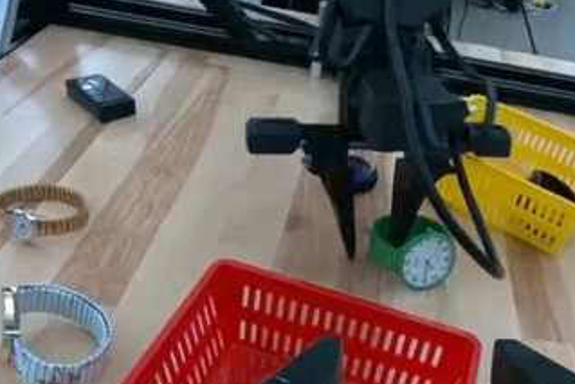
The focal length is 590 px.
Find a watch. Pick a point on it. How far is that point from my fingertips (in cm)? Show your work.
Where the fingertips would meet: pixel (421, 364), depth ≈ 10.9 cm
Watch: pixel (415, 258), depth ≈ 40.5 cm
Ahead = object depth − fingertip depth = 40.5 − 10.9 = 29.6 cm
Right of the fingertips ≈ 2.4 cm
Down from the fingertips ≈ -2.3 cm
Straight-line distance = √(ahead² + right² + down²) = √(29.6² + 2.4² + (-2.3)²) = 29.8 cm
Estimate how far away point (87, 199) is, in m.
0.436
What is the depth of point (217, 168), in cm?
49.3
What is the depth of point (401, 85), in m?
0.334
